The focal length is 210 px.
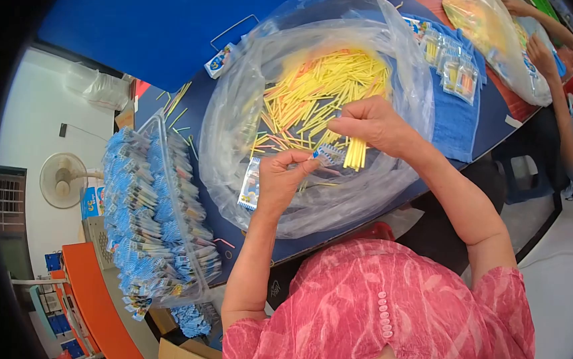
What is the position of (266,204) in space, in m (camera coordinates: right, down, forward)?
(-0.031, 0.038, 0.313)

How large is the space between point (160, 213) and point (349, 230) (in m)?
0.441

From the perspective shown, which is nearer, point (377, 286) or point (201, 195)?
point (377, 286)

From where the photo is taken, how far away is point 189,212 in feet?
1.454

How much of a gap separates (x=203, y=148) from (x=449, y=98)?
0.545 metres

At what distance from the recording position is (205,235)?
0.451 metres

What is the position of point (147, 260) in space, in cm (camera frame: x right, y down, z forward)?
(-30.1, 16.5, 33.8)

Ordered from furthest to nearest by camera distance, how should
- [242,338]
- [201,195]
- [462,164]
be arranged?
[201,195] > [462,164] > [242,338]

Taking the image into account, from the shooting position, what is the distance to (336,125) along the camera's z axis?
0.237 m

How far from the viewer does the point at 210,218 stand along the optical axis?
0.485 m

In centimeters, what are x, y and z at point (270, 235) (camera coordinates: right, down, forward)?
(-2.7, 9.1, 32.8)

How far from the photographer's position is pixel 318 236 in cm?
39.1

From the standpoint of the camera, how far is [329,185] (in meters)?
0.385

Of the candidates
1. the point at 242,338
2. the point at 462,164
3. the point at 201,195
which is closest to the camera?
the point at 242,338

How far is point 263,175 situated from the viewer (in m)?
0.318

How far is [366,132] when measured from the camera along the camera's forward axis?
22.6 centimetres

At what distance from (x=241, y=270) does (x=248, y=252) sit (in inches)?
1.44

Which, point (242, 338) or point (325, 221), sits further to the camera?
point (325, 221)

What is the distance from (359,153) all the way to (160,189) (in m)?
0.443

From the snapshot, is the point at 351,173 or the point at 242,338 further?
the point at 351,173

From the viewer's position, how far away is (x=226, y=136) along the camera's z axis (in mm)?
423

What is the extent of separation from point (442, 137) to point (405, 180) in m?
0.133

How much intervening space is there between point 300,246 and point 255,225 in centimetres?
13.1
